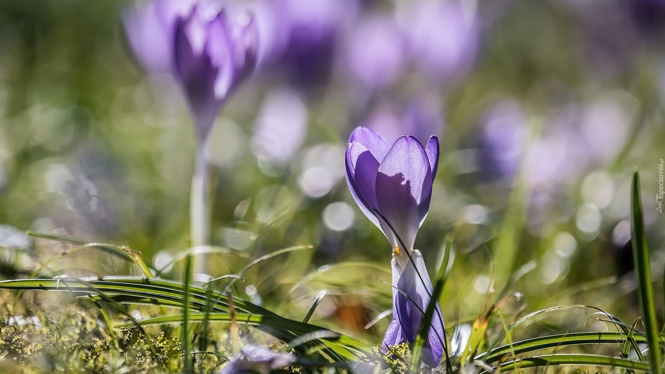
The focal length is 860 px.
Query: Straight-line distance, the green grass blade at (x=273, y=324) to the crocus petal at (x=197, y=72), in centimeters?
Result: Between the green grass blade at (x=273, y=324) and the crocus petal at (x=197, y=72), the distance is 15.4 centimeters.
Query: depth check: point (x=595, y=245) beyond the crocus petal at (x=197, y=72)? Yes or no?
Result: yes
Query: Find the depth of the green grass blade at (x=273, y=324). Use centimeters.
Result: The distance between the lens and the green grass blade at (x=273, y=324) is 24.4 centimeters.
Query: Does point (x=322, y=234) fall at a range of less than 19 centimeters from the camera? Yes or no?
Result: no
